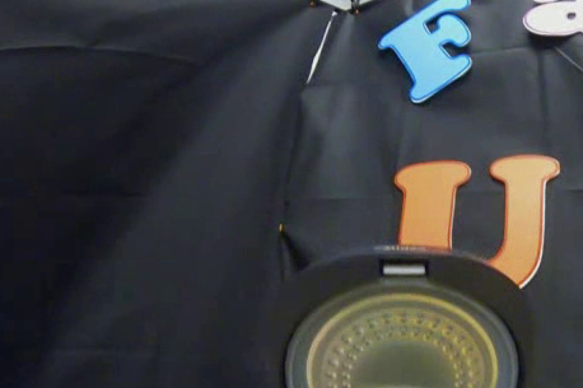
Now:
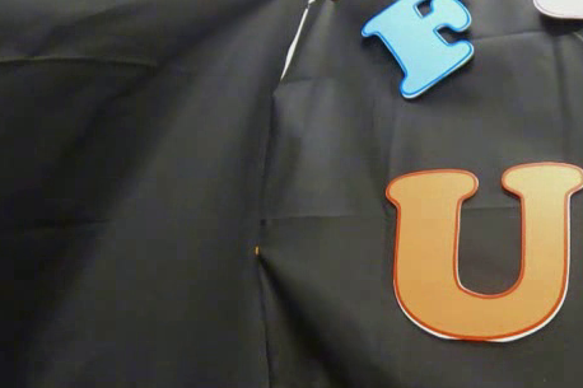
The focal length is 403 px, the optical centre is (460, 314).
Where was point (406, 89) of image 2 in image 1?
[414, 95]
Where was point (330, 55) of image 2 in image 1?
[350, 63]
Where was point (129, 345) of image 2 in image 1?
[160, 301]
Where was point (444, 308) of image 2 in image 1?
hidden
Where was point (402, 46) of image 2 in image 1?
[412, 58]
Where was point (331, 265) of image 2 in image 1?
[344, 240]
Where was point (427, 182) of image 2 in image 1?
[428, 171]
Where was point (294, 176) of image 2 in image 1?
[316, 166]
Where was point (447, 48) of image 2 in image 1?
[450, 61]
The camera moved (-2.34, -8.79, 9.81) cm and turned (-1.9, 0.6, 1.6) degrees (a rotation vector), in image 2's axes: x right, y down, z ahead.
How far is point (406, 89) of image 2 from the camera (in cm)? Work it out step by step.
In image 1: (414, 95)
Lens distortion: too large to triangulate
Depth ≈ 61.2 cm
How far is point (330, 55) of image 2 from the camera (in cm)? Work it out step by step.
In image 1: (350, 63)
Lens distortion: too large to triangulate
Depth ≈ 64.8 cm
